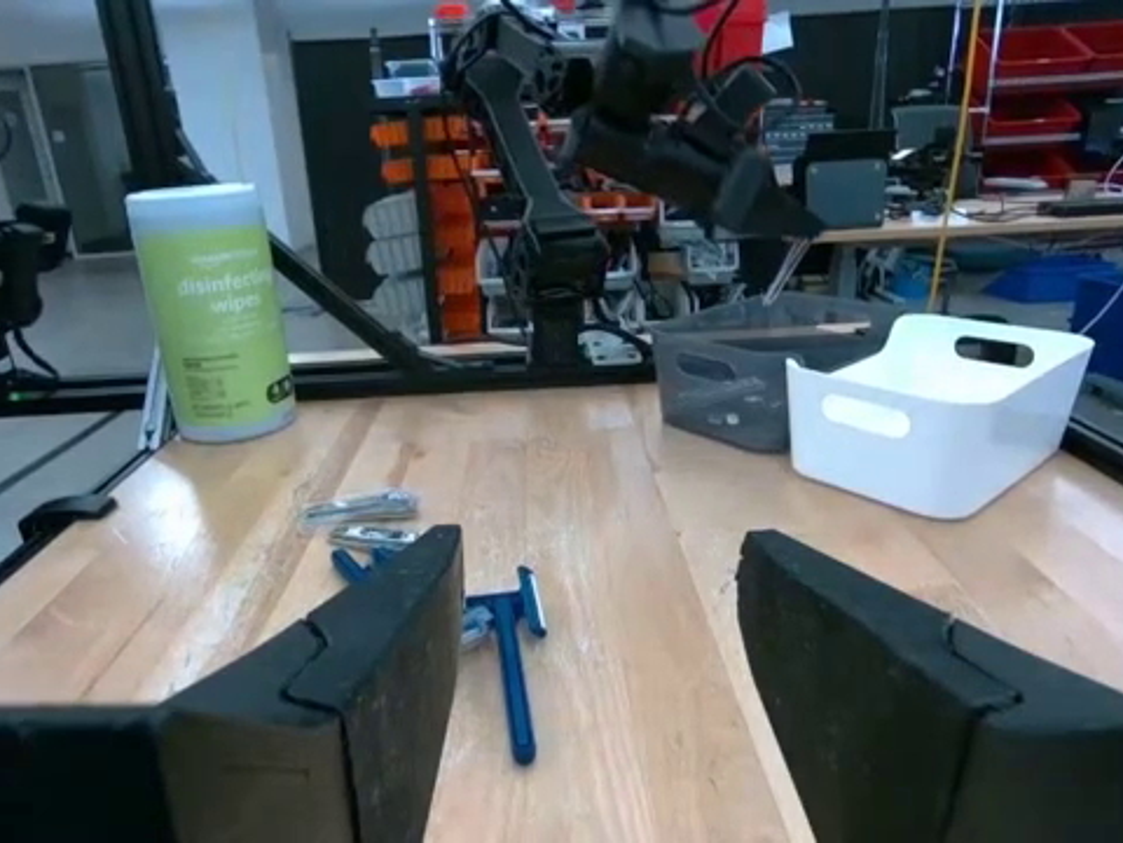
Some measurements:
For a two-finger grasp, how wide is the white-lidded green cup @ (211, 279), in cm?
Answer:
9.9 cm
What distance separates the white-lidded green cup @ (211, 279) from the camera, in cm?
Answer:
60.7 cm
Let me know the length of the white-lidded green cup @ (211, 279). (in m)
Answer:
0.210 m
